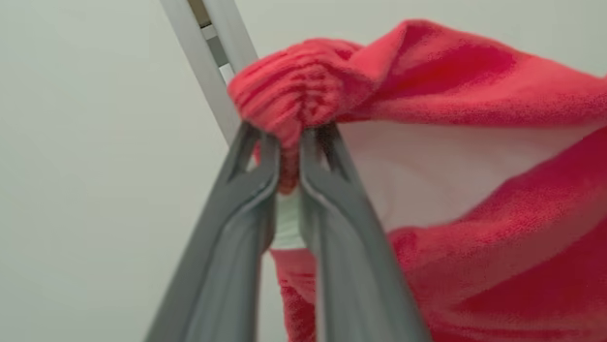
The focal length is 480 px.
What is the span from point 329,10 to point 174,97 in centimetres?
24.5

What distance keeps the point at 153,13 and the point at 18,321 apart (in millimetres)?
399

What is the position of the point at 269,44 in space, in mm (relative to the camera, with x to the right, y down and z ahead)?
(-43, -167, 603)

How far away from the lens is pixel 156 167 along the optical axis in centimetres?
59.2

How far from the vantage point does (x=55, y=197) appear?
1.812 feet

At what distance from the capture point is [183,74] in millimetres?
579

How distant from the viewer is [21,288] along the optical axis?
56.0 centimetres

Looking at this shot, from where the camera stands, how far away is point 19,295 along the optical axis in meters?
0.561

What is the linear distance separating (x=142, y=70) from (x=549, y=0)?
2.220ft

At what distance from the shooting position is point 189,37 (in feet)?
1.875

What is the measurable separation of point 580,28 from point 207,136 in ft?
2.233

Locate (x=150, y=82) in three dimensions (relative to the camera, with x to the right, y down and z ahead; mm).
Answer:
(-188, -108, 566)

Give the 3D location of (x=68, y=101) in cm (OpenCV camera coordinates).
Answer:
(-27.6, -8.0, 53.4)

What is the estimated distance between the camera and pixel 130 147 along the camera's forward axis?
0.574 meters

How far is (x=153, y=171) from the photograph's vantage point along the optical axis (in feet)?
1.939

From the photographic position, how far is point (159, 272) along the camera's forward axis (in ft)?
2.039

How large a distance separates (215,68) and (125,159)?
159 millimetres

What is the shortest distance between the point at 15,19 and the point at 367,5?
17.90 inches
